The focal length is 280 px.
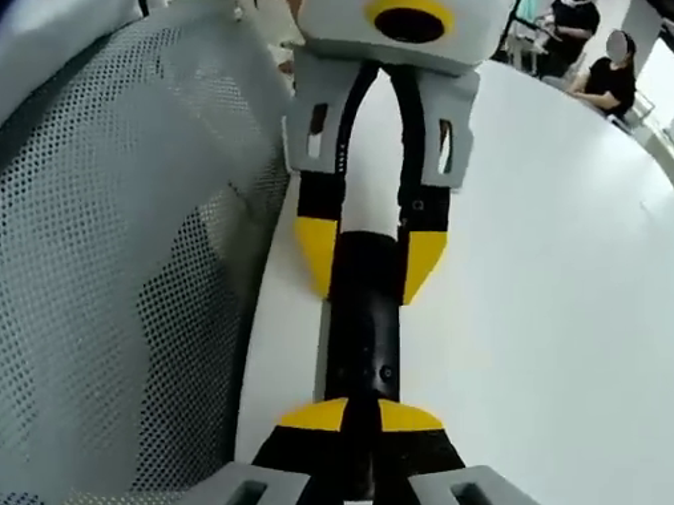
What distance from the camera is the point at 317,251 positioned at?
5.73 inches

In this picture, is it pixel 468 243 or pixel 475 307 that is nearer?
pixel 475 307

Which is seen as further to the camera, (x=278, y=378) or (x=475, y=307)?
(x=475, y=307)

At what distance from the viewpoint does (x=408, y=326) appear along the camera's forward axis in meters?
0.157

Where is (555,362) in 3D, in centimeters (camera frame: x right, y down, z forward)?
(15.2, 7.6, 14.2)

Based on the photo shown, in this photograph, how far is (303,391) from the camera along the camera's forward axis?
13.5cm

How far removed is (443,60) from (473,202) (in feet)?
0.500

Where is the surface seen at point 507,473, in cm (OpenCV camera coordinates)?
(10.0, 13.3, 10.5)

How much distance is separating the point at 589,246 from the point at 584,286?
0.059 m

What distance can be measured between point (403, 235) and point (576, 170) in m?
0.336

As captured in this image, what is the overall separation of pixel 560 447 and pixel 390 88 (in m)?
0.413

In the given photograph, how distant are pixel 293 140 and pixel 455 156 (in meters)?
0.076

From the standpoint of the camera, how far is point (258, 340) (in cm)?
14.8

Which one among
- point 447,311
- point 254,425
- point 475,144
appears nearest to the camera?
point 254,425

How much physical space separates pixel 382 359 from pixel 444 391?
0.149 feet

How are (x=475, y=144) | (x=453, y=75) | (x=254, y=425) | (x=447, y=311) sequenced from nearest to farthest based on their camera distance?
(x=453, y=75), (x=254, y=425), (x=447, y=311), (x=475, y=144)

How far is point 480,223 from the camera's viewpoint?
0.662 ft

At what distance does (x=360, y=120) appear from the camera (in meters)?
0.267

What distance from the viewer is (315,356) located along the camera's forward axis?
5.73 inches

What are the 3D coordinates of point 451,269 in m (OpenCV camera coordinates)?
(0.077, 0.011, 0.179)

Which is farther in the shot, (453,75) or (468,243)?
(468,243)

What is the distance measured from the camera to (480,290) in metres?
0.171

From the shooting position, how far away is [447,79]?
0.333 ft
